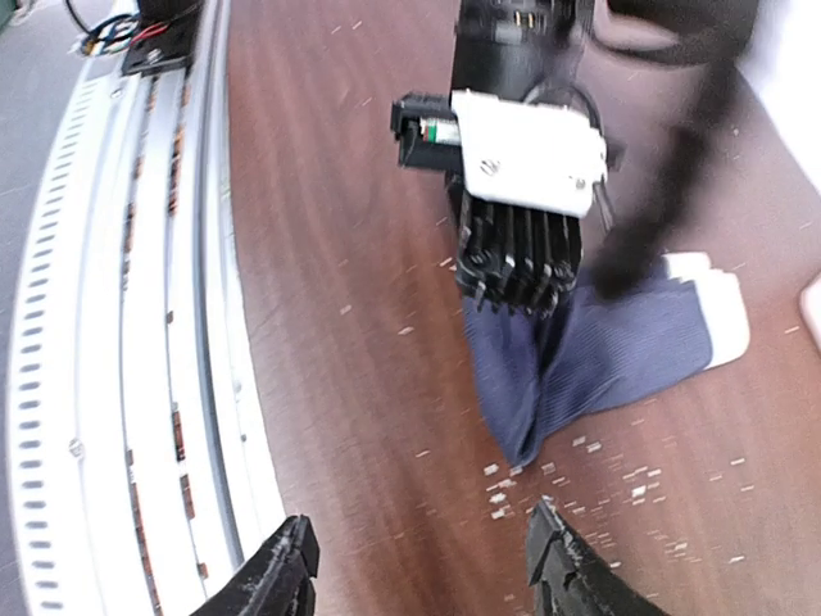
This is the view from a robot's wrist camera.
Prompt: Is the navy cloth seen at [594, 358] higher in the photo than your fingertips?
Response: Yes.

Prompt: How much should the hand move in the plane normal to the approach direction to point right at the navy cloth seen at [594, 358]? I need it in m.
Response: Right: 0.094m and down: 0.028m.

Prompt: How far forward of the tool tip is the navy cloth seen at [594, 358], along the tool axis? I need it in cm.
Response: 12.9cm.

